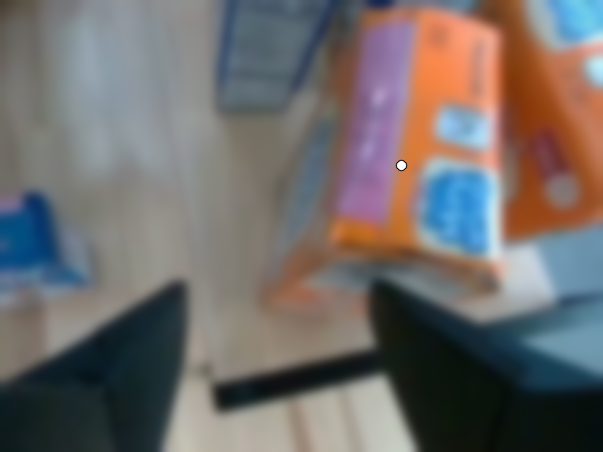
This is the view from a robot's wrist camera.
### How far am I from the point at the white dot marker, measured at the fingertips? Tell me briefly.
Looks like 1.7 in.

